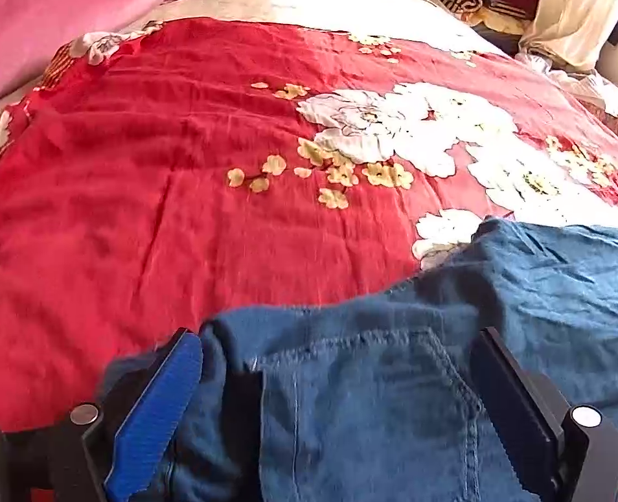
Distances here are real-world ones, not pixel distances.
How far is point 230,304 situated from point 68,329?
9.7cm

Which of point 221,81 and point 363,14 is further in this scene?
point 363,14

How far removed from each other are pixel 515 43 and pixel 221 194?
176.6cm

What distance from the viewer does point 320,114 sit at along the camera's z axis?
370mm

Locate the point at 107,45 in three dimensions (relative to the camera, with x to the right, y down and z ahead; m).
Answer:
(-0.277, -0.272, 0.438)

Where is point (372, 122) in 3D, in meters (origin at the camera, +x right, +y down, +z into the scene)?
(0.062, -0.127, 0.377)

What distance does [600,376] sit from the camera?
196mm

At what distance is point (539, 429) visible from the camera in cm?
6.6

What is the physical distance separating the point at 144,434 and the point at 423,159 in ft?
1.092

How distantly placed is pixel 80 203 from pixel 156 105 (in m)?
0.146

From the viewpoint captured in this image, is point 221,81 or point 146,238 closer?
point 146,238

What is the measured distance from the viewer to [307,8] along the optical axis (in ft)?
2.522

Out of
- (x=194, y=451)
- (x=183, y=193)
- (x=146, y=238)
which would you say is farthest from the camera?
(x=183, y=193)

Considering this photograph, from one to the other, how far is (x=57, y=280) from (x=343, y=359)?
17.9 cm

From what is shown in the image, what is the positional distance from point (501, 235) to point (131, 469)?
0.798 ft

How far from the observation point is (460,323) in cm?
20.2

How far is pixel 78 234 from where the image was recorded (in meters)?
0.243

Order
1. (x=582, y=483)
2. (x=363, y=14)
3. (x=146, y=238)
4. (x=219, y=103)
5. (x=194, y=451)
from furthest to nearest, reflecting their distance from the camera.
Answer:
(x=363, y=14) → (x=219, y=103) → (x=146, y=238) → (x=194, y=451) → (x=582, y=483)

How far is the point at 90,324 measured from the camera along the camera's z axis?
0.199m

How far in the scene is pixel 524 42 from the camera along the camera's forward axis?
4.635ft

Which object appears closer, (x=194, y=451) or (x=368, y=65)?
(x=194, y=451)

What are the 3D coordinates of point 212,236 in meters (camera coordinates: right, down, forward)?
(-0.064, -0.010, 0.260)

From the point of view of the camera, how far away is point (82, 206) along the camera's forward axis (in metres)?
0.258
